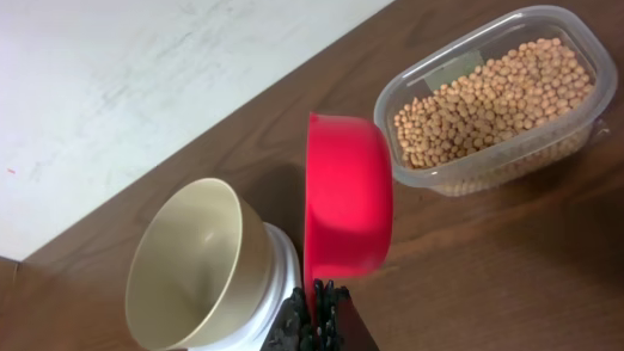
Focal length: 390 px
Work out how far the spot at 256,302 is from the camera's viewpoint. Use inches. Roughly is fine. Around 14 inches.
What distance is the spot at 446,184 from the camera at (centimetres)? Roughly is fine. Around 28 centimetres.
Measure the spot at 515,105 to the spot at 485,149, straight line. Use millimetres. Around 54 millimetres.
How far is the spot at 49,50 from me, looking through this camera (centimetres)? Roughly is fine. Around 52 centimetres.
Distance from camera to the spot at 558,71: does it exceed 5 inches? Yes.
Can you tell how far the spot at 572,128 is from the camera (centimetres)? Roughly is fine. Around 24 centimetres.
